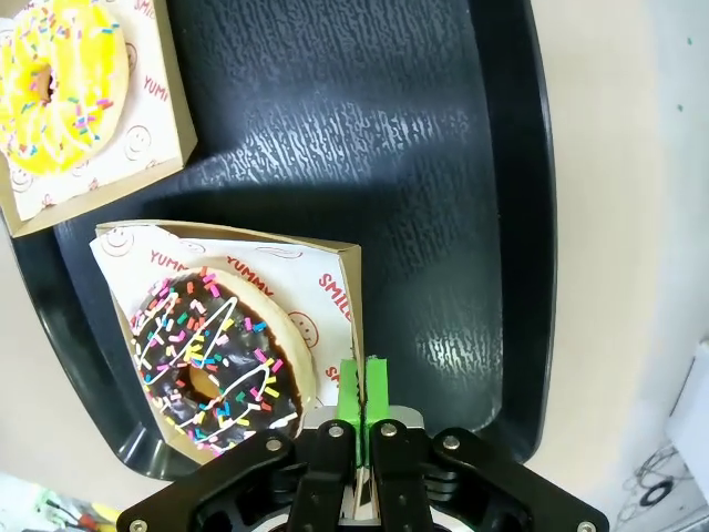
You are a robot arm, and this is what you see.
farther from viewpoint the point at x=98, y=437 vs the point at x=450, y=153 ... point at x=98, y=437
distance between the point at x=98, y=437 and the point at x=125, y=418 (millimeters) ... 79
the point at x=400, y=337 or the point at x=84, y=432 nearer camera ... point at x=400, y=337
the point at x=125, y=418 observed depth (millimeters) ... 244
the point at x=132, y=251 observed depth (millimeters) ... 153
